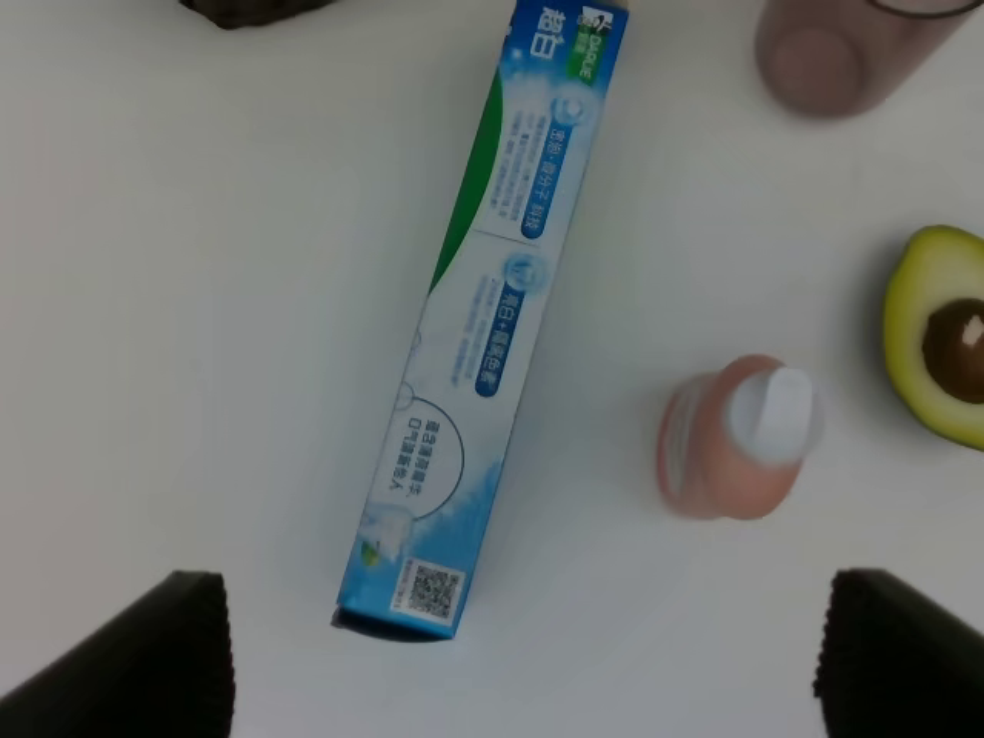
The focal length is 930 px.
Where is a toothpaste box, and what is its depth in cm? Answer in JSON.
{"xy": [428, 506], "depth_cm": 32.0}
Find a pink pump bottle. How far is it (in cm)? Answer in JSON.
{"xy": [740, 429], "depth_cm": 28.1}
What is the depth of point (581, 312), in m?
0.394
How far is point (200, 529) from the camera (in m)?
0.375
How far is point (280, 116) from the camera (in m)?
0.398
